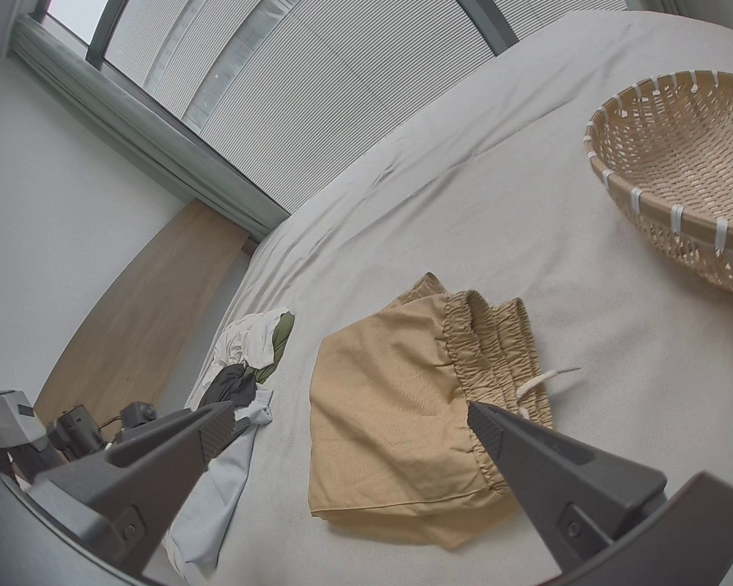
Between the surface at (457, 333) and the surface at (198, 130), which is nearer the lens? Tell me briefly. -> Closer: the surface at (457, 333)
Between the surface at (571, 231) and the surface at (445, 170), which is nearer the lens? Tell me briefly. -> Closer: the surface at (571, 231)
Between the surface at (120, 210) and the surface at (497, 442), which is nearer the lens? Tell me briefly. -> Closer: the surface at (497, 442)
How far off is the surface at (367, 87) from whoever took this picture? Measure in inches. A rough figure will do. Tell me briefly. -> 36 inches from the camera.
how far between the surface at (445, 170) and the surface at (457, 333)
Measure in inches. A rough figure will do. Tell me briefly. -> Roughly 15 inches.
Not the pixel distance, the real one: how far is the surface at (497, 442) from the surface at (367, 87)? Measure in inches. A rough figure will do. Tell me briefly. -> About 50 inches, straight-line.
Next, the distance between the surface at (571, 231) and the surface at (120, 210). Measure in inches. A rough figure will do. Tell me briefly. -> Roughly 63 inches.
